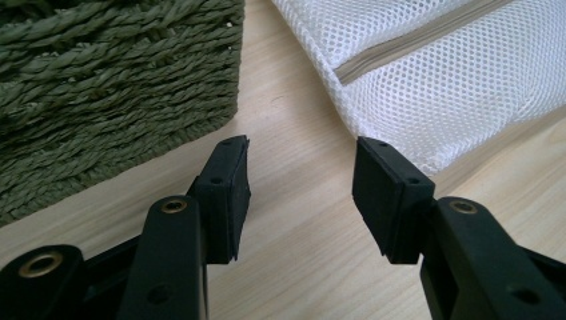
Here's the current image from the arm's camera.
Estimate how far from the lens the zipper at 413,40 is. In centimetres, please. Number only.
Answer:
19.4
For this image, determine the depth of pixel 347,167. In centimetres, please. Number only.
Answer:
17.2
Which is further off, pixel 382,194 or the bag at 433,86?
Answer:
bag at 433,86
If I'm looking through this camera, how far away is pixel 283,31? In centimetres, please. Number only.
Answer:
20.4
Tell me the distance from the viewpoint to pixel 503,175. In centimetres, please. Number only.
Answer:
18.7
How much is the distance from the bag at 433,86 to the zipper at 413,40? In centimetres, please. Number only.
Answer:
3.7
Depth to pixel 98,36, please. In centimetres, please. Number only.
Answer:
8.3
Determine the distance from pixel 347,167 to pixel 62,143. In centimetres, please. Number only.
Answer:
13.9
